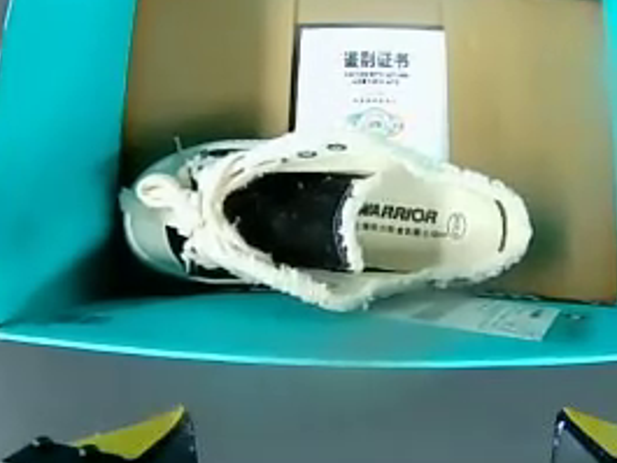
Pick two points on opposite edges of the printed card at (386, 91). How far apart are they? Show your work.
Real span ≈ 11.2 cm
Endpoints: (296, 91), (448, 91)
Span in the image = 448 − 296 = 152 px
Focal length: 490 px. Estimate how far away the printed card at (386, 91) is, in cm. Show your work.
Distance from the camera = focal length × real span ÷ span in the image = 490 × 11.2 ÷ 152 = 36.1 cm
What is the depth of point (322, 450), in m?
0.350
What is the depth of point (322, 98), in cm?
34.7
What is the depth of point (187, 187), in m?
0.273
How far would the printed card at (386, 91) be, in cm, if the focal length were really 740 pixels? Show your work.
Distance from the camera = focal length × real span ÷ span in the image = 740 × 11.2 ÷ 152 = 54.5 cm
